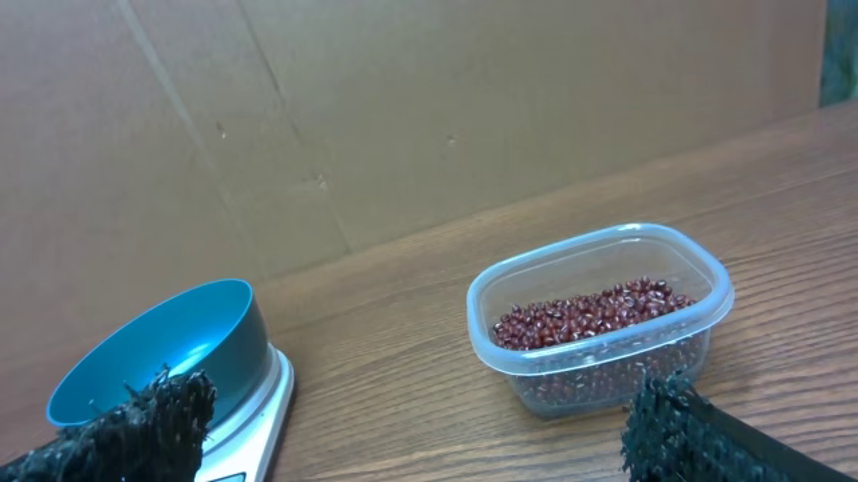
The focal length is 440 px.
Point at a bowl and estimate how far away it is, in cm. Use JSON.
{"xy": [577, 376], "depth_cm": 26.0}
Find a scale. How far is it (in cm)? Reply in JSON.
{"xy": [239, 443], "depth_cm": 34.0}
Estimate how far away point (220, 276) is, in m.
0.68
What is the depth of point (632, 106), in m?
0.57
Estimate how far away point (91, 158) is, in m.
0.60
